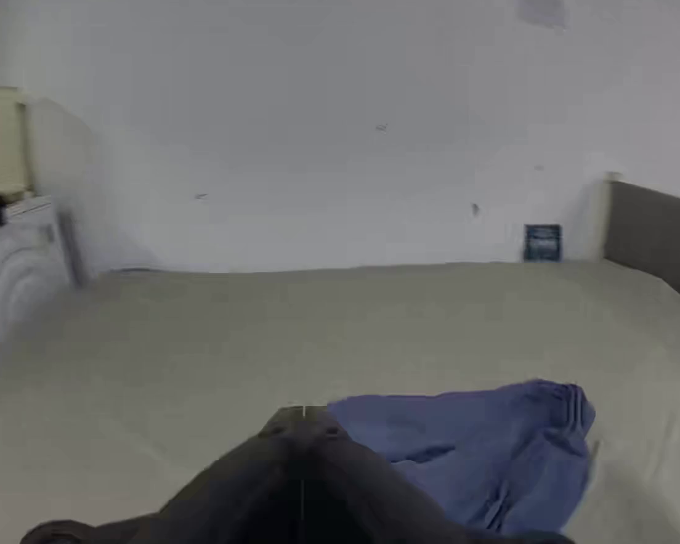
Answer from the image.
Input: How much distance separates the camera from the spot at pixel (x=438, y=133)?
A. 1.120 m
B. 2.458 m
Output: A
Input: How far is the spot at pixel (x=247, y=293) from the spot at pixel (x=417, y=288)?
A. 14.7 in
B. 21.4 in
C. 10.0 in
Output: B
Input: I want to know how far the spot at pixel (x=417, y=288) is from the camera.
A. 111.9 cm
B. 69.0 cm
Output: A
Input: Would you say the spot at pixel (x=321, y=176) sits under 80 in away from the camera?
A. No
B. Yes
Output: B
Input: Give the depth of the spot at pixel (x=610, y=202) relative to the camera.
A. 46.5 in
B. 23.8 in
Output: A
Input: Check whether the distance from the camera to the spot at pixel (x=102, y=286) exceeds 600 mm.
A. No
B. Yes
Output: B
